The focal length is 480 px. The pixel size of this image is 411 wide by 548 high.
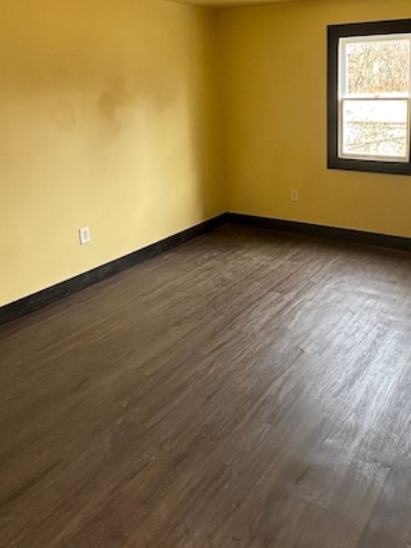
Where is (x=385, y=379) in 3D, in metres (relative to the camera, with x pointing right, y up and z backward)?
(0.99, -0.55, -2.69)

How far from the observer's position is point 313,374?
2817 mm

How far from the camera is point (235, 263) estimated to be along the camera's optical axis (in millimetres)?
4485

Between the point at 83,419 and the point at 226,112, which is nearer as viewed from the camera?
the point at 83,419

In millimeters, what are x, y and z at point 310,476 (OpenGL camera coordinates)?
(459, -797, -2181)

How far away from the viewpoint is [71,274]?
4.13 m

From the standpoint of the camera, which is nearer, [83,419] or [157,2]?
[83,419]

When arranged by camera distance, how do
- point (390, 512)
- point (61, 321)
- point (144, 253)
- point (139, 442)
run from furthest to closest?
point (144, 253) → point (61, 321) → point (139, 442) → point (390, 512)

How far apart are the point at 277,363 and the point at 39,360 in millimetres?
1422

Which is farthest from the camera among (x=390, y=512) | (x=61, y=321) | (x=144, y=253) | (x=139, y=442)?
(x=144, y=253)

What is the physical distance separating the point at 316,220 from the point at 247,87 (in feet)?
5.23

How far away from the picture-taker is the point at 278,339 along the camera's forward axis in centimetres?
319

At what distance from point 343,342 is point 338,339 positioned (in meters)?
0.05

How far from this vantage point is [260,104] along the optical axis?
482 cm

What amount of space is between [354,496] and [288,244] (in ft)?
9.89

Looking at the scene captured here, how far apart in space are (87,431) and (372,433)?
1337 mm

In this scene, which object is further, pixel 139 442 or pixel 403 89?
pixel 403 89

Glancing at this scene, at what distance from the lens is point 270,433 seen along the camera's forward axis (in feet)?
8.01

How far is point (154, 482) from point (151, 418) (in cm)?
40

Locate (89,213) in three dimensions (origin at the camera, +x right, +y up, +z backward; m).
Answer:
(-0.91, 0.54, -4.13)

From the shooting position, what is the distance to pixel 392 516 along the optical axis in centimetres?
196

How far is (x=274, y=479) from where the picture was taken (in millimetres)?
2198

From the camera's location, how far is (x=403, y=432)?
7.64ft
